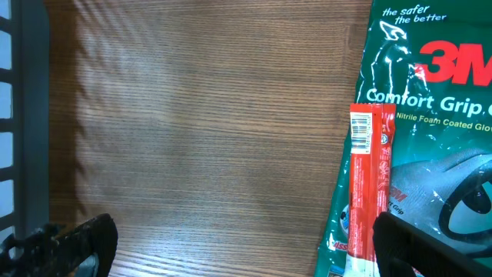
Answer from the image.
<question>Estimate depth: the red stick pack located at (x=371, y=115). (in meters) No need to be exact.</question>
<answer>0.19 metres</answer>
<question>Determine the axial distance between the fingertips and the packet located at (x=426, y=68). (in meters) No need to be exact.</question>
<answer>0.11 metres</answer>
<question>Using the camera on my hand, how far up or down is the packet located at (x=426, y=68) from where I point in meters? No need to be exact.</question>
<answer>up: 0.04 metres</answer>
<question>Where does the red stick pack located at (x=371, y=115) sit laterally compared with the fingertips in meters? No need to be exact.</question>
<answer>right: 0.10 metres</answer>
